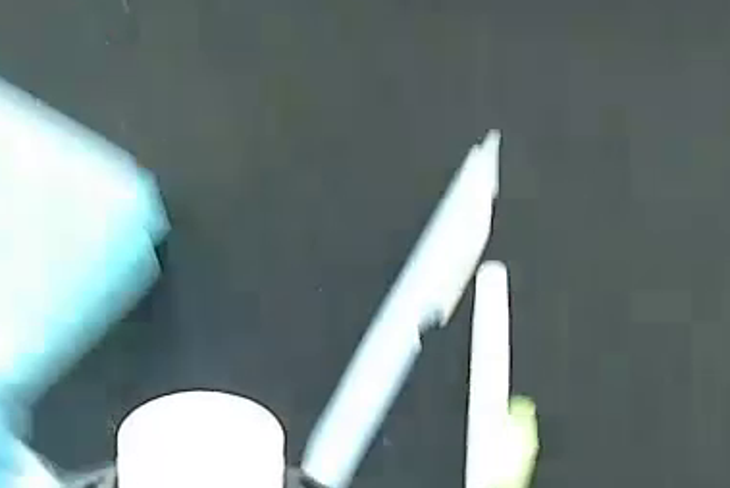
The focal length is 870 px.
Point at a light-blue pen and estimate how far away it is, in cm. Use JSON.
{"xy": [442, 263], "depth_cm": 32.3}
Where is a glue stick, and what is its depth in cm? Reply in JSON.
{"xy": [203, 456], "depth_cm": 11.5}
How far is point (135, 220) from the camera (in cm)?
27.3
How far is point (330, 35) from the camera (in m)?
0.342
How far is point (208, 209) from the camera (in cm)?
31.8
